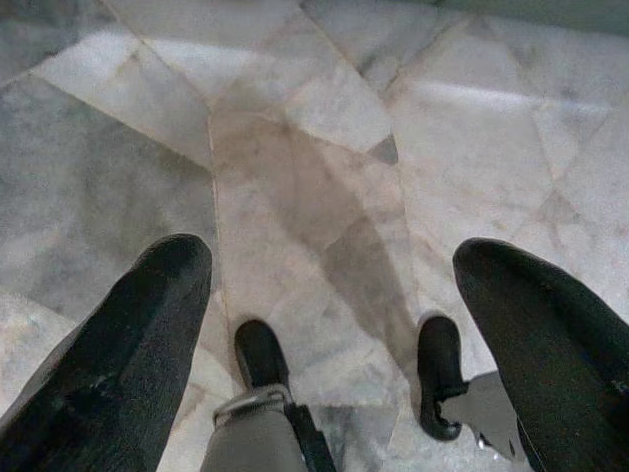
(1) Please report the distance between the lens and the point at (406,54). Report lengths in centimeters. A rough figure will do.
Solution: 71
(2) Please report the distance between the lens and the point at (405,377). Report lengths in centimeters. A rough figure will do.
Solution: 65
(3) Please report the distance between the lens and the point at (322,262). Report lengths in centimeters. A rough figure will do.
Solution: 66
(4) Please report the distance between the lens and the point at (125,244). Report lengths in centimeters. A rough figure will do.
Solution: 63
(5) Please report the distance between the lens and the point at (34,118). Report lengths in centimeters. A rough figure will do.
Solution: 64
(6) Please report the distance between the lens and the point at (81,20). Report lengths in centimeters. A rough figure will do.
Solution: 67
